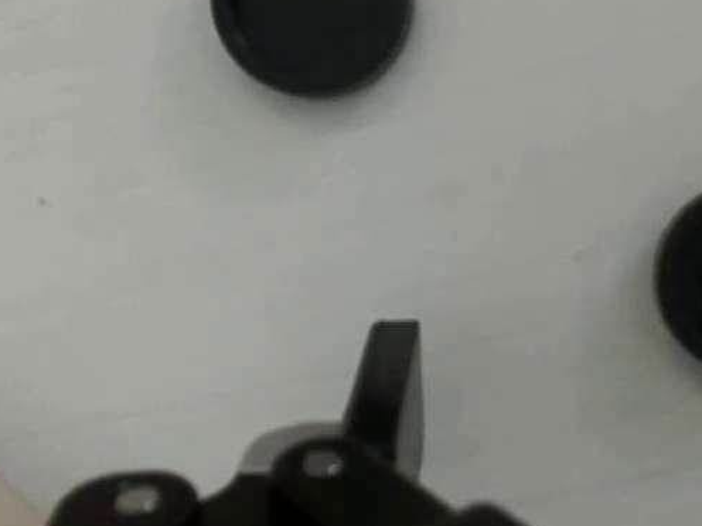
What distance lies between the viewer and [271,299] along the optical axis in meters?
0.174

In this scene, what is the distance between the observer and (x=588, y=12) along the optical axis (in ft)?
0.520

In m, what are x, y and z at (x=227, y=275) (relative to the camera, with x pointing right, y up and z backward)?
(-0.020, -0.002, -0.175)

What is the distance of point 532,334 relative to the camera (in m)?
0.165

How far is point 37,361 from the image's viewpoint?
184mm

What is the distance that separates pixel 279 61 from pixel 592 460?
0.081 metres

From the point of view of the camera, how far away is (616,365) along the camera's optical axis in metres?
0.162

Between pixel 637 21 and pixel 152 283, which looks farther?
pixel 152 283

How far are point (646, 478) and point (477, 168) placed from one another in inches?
2.23

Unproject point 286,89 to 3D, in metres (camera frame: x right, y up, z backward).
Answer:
(-0.010, 0.027, -0.164)

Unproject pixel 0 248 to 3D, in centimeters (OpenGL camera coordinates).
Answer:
(-5.7, 0.3, -18.3)

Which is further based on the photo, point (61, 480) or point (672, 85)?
point (61, 480)

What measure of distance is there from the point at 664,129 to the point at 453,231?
3.7 cm

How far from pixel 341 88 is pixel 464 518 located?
3.28 inches

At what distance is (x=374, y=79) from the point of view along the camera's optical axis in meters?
0.164

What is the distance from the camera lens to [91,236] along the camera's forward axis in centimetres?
18.0

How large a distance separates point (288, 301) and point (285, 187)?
0.061 ft

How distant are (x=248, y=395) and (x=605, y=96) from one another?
76mm

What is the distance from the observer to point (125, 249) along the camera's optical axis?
0.178m

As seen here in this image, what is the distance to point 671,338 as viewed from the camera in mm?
160

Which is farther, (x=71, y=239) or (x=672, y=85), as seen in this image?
(x=71, y=239)
